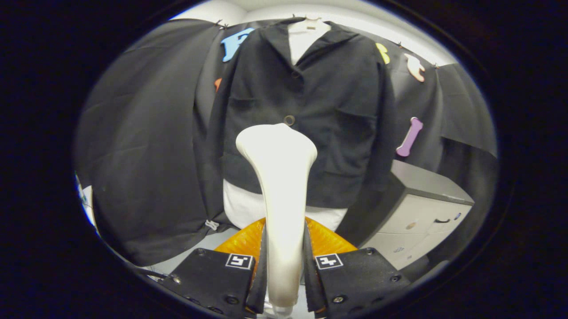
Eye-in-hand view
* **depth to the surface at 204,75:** 0.648 meters.
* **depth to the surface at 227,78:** 0.298 meters.
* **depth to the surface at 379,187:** 0.303 meters.
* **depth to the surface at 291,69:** 0.260 meters.
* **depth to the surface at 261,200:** 0.310 meters.
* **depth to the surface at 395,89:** 0.545 meters.
